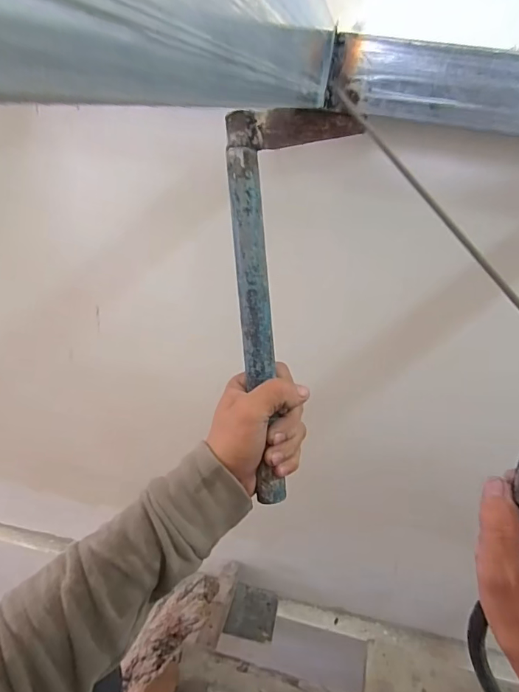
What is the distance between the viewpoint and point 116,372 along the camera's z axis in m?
0.68

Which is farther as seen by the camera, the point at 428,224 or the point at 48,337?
the point at 48,337

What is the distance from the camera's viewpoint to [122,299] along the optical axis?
2.017ft

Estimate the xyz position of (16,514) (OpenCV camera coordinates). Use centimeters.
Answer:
(-52.1, 36.1, 90.9)

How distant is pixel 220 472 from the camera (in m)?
0.34

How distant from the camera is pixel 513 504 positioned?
0.879ft

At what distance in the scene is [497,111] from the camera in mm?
314

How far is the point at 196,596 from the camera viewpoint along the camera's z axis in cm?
57.9

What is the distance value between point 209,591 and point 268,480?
322 mm

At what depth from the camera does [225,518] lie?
35.4cm

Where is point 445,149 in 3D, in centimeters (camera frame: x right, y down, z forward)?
(20.3, -21.4, 46.1)

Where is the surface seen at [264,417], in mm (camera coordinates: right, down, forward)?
(4, 57, 338)

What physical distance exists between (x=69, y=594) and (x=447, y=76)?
45.8 cm

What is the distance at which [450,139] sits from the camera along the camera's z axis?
17.93 inches

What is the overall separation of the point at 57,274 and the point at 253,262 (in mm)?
384

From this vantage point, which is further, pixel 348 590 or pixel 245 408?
pixel 348 590

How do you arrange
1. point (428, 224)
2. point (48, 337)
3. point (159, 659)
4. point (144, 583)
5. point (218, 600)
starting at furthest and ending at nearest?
point (218, 600), point (48, 337), point (159, 659), point (428, 224), point (144, 583)

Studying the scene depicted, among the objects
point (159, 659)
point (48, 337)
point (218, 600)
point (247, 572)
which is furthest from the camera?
point (247, 572)

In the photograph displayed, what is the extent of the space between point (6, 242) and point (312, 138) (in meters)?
0.48

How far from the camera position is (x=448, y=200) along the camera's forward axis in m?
0.48

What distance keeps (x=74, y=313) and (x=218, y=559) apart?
0.55 metres

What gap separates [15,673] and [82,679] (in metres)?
0.05

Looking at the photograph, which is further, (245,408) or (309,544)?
(309,544)
